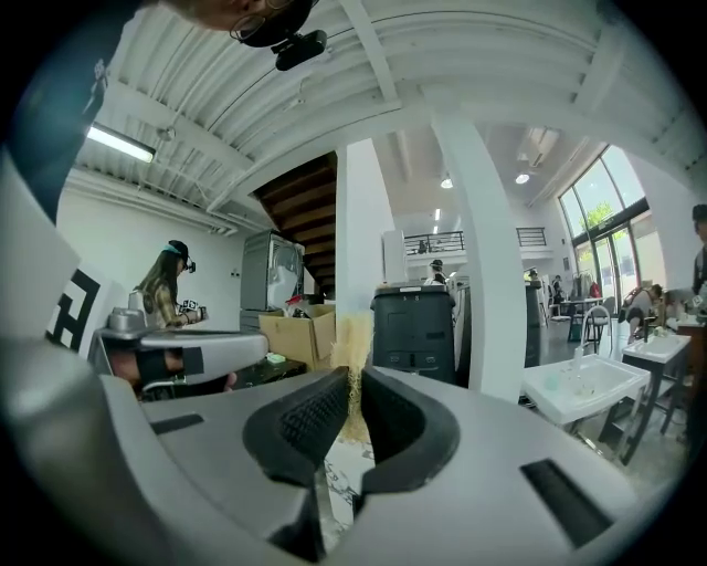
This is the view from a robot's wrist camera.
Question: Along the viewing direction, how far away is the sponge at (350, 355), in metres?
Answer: 0.11 metres or so.

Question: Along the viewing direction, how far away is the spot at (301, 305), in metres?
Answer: 1.36 metres or so.

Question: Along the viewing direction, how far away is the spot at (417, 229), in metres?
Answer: 5.31 metres or so.

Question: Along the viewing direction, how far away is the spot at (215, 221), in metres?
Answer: 2.17 metres or so.

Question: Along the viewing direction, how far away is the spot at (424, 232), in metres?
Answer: 5.41 metres or so.

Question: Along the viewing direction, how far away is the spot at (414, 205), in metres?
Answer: 4.65 metres or so.

